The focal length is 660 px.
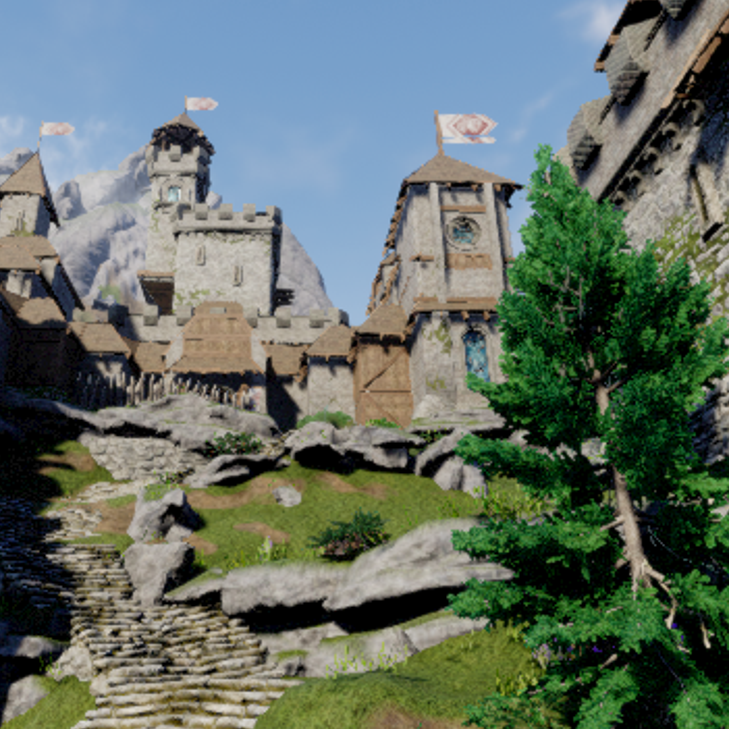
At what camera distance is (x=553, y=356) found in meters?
8.18

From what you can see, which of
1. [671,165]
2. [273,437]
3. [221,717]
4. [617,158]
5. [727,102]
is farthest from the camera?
[273,437]

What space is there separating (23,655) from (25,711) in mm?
1108

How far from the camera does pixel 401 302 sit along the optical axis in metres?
44.4

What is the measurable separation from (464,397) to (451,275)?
25.4 ft

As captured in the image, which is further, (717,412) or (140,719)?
(717,412)

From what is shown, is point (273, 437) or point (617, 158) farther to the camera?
point (273, 437)

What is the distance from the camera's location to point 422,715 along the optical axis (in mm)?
8466

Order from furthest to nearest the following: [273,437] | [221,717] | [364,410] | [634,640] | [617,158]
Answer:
[364,410] → [273,437] → [617,158] → [221,717] → [634,640]

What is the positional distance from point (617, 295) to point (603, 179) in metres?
17.2

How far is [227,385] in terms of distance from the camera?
41.8 m

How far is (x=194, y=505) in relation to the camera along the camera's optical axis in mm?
22750

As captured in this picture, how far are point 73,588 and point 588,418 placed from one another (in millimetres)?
14315

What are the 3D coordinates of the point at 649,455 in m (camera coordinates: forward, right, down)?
(7.05, 2.84, 0.95)

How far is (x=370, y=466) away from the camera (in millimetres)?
26515

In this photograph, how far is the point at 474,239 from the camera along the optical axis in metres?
41.5

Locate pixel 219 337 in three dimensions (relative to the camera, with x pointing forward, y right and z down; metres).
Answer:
(42.92, -9.68, -1.69)

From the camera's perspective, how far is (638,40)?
22354mm

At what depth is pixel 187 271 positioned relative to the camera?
6773 centimetres

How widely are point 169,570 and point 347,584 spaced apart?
222 inches

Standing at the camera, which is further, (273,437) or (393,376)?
(393,376)

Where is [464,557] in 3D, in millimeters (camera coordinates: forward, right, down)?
(12966, 1876, 3785)

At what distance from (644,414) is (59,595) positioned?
565 inches
